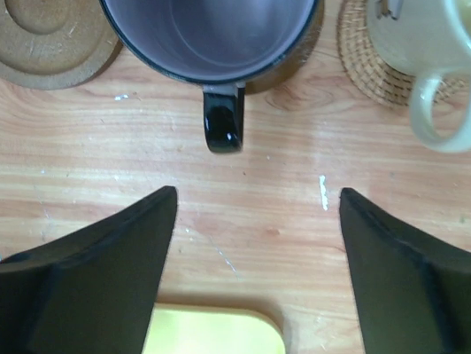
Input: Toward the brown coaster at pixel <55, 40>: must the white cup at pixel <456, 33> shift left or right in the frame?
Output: left
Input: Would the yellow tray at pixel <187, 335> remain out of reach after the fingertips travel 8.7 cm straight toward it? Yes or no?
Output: Yes
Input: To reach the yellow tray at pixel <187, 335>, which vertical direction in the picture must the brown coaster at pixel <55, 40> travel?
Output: down
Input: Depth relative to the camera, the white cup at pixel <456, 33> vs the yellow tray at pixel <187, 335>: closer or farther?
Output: closer
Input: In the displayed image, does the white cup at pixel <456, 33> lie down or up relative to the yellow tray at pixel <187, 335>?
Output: up
